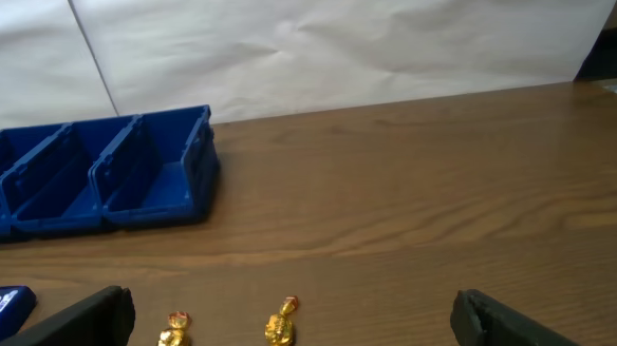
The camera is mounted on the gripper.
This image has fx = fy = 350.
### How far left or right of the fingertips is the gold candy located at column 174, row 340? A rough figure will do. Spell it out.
left: ninety-four millimetres

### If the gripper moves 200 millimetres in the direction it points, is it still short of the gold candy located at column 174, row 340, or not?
nope

